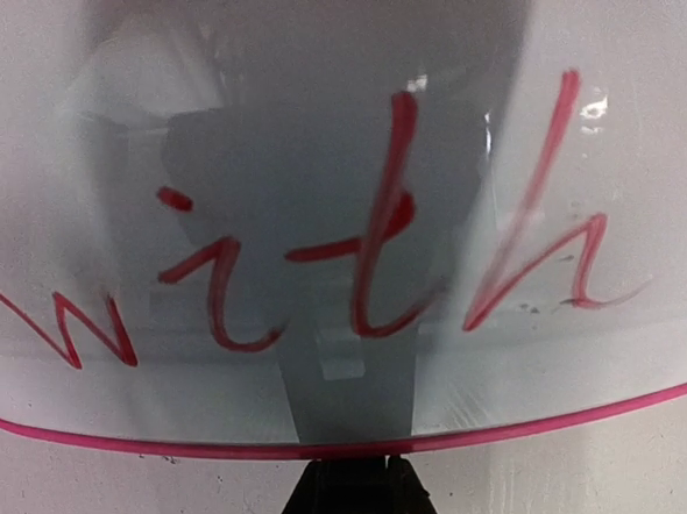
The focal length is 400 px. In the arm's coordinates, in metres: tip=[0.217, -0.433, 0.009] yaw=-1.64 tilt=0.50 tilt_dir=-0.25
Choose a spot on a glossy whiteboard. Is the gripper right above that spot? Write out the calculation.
Glossy whiteboard: at (607, 151)
Where the gripper would land: (364, 472)
Error right in the image: about 0.025 m
Error up in the image: about 0.064 m
Image right, in the arm's axes = (cos(yaw), sin(yaw)) = (cos(-1.64), sin(-1.64)) = (-0.069, -0.998)
Image up, in the arm's axes = (-sin(yaw), cos(yaw)) = (0.998, -0.069)
Move = error right * image right + error up * image up = 0.025 * (-0.069, -0.998) + 0.064 * (0.998, -0.069) = (0.062, -0.029) m
New position = tip + move = (0.217, -0.433) + (0.062, -0.029) = (0.279, -0.462) m
Length of the move = sqrt(0.062^2 + (-0.029)^2) = 0.068 m
Lined up (within 0.02 m)? 0.068 >= 0.02, so no
